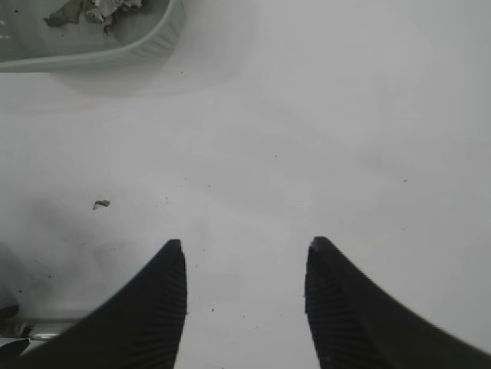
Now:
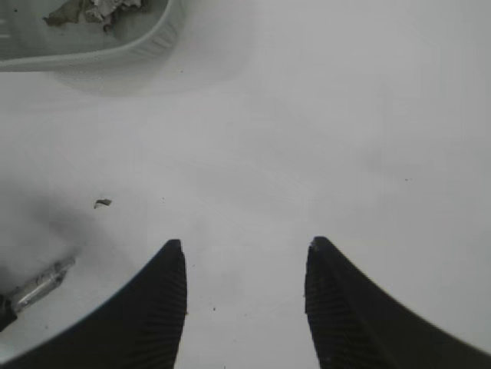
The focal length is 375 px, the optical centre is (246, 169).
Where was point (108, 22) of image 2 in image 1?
[109, 23]
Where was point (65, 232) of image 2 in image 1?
[64, 233]
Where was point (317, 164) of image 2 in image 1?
[317, 166]
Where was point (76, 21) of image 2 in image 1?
[76, 21]
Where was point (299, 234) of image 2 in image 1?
[298, 235]
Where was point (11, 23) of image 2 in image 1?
[11, 23]
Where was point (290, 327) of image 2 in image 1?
[289, 328]
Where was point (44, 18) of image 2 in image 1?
[44, 19]
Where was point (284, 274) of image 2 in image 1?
[283, 276]
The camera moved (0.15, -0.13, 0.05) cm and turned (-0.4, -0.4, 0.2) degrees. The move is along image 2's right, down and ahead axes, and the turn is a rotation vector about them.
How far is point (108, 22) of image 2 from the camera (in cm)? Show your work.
Same point in image 1: (109, 23)
Lens distortion: small
Without the rotation = (109, 23) rotated by (0.4, 0.4, -0.2) degrees = (111, 21)
Shift in x = 111 − 108 = 3 px, too small to triangulate
Depth by eye ≈ 25.9 cm
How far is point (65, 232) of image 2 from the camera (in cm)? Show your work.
Same point in image 1: (64, 233)
Lens distortion: small
Without the rotation = (64, 233) rotated by (0.4, 0.4, -0.2) degrees = (68, 231)
Shift in x = 68 − 65 = 3 px, too small to triangulate
Depth by eye ≈ 29.6 cm
